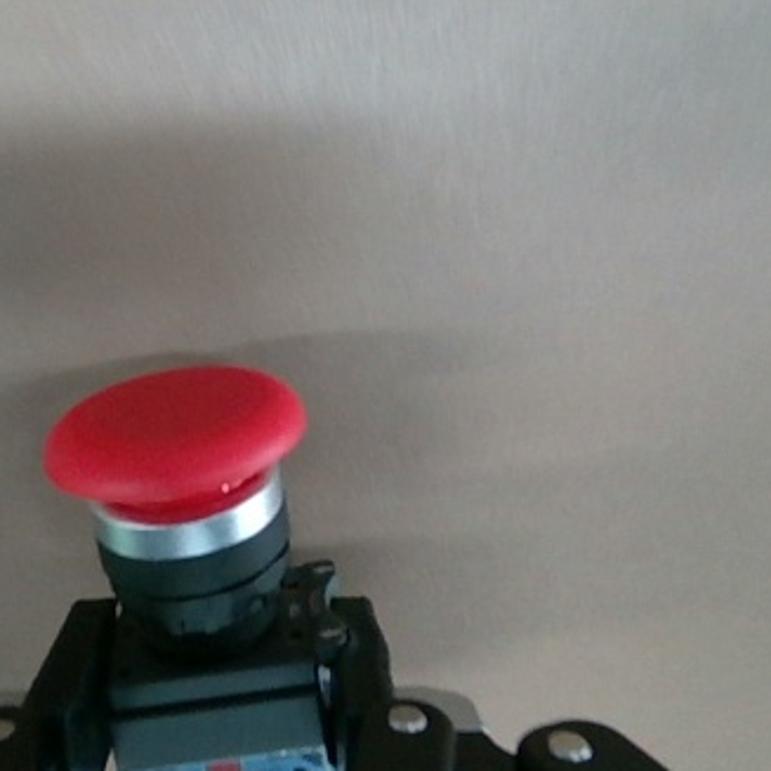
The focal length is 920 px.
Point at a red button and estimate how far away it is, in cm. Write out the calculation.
Location: (168, 446)
Edges: (49, 474), (304, 417)
Apparent size = sqrt((304 - 49)^2 + (474 - 417)^2) = 261 px
Actual size: about 4.0 cm
Depth = focal length * actual size / apparent size = 920 * 4.0 / 261 = 14.1 cm
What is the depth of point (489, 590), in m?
0.184
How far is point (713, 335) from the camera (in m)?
0.176
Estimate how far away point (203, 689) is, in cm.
13.9
